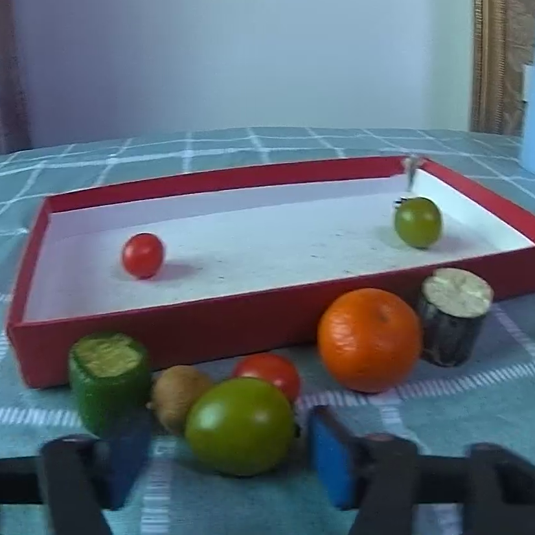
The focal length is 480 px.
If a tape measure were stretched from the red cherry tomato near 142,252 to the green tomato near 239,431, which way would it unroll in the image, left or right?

right

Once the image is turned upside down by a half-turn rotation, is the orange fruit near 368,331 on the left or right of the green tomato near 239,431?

left

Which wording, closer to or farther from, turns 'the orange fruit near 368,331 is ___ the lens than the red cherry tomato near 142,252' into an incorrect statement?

farther from

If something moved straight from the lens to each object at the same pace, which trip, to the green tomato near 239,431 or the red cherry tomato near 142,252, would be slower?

the red cherry tomato

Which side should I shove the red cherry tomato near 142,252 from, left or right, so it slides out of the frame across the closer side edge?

right

